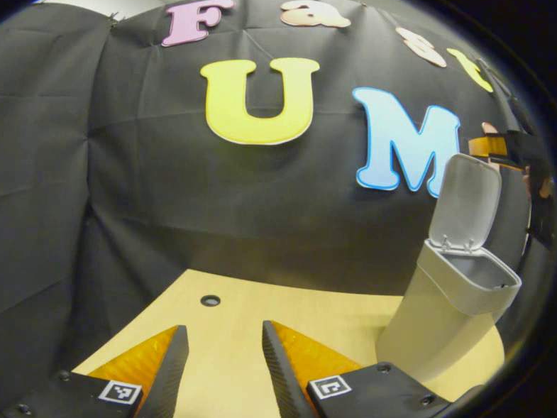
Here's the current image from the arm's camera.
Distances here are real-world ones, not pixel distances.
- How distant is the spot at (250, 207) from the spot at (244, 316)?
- 357 mm
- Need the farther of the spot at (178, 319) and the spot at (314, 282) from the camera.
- The spot at (314, 282)
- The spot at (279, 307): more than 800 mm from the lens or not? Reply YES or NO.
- NO
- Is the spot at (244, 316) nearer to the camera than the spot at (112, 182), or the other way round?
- The spot at (244, 316)
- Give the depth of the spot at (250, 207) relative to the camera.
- 663 mm
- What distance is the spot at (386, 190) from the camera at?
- 596 mm
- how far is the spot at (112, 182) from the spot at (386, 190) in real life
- 930 mm
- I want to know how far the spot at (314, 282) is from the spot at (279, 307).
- 143 mm
